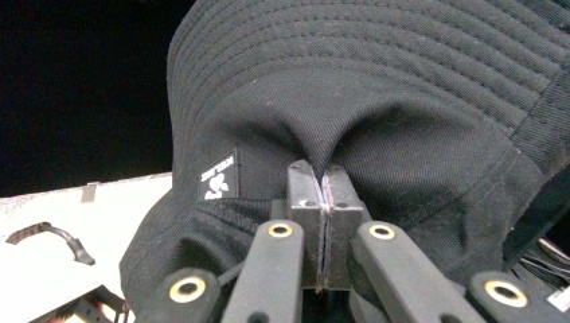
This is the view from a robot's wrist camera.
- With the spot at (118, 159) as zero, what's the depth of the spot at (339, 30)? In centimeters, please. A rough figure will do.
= -97
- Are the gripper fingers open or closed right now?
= They're closed, with fabric pinched between the tips.
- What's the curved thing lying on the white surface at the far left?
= It's a short, dark, curved piece that looks like a cable or handle.
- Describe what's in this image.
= A gripper with grey jaws is pinching a black fabric bucket hat with a stitched brim, with a white surface and some cables behind it.
